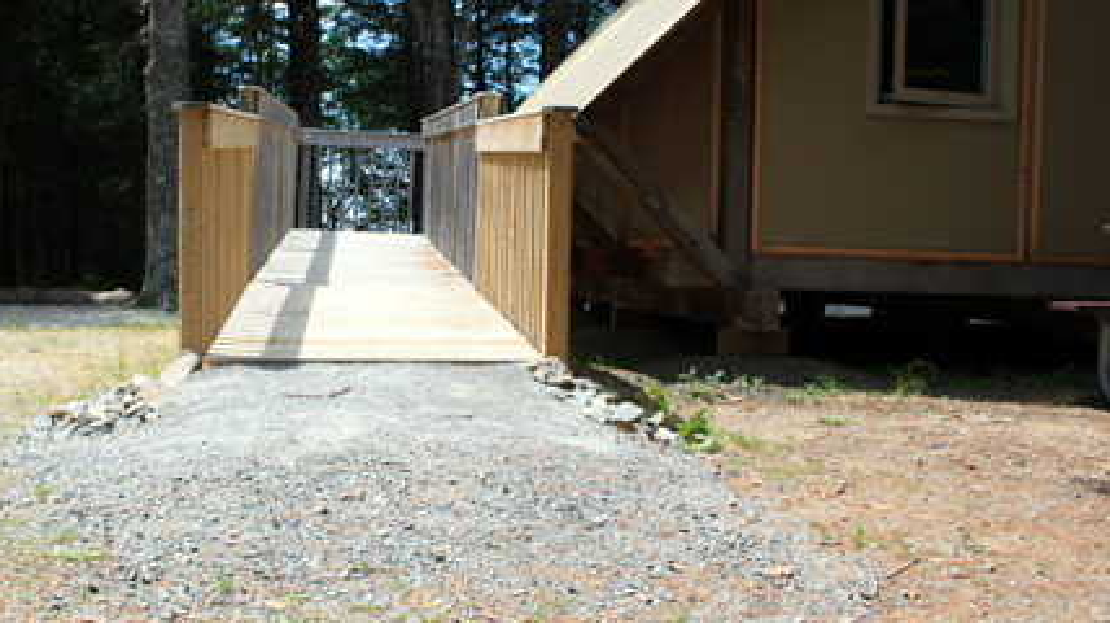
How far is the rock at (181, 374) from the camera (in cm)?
631.2
